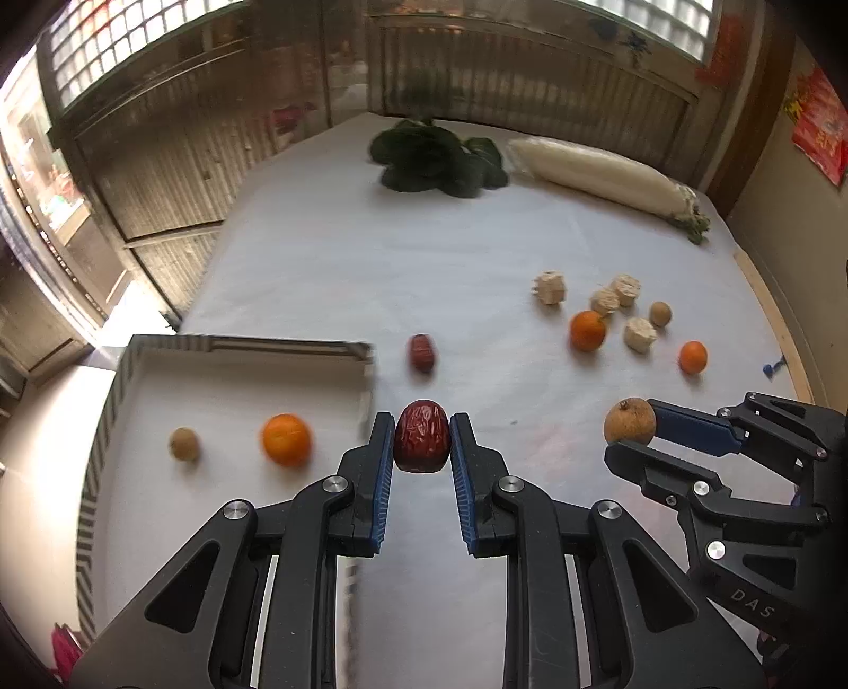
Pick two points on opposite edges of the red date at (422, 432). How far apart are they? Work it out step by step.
True size ≈ 2.7 cm
Edges: (422, 399), (422, 472)
Size in pixels = 472 - 399 = 73 px
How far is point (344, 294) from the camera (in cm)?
27.0
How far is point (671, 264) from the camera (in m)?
0.315
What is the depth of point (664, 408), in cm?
12.3
